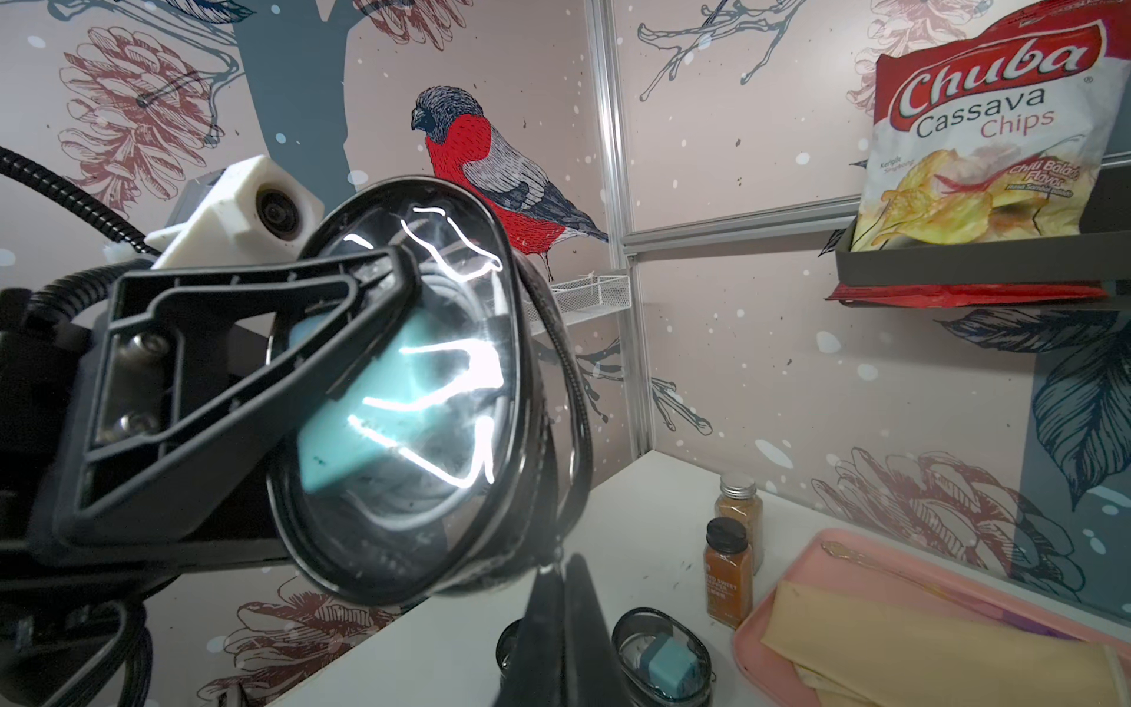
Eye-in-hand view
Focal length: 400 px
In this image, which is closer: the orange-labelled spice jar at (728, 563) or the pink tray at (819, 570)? orange-labelled spice jar
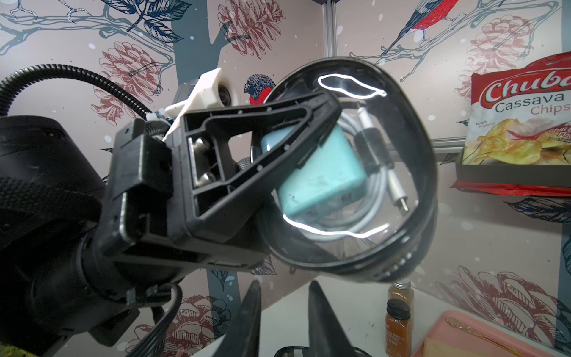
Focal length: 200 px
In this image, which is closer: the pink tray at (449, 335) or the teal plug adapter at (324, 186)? teal plug adapter
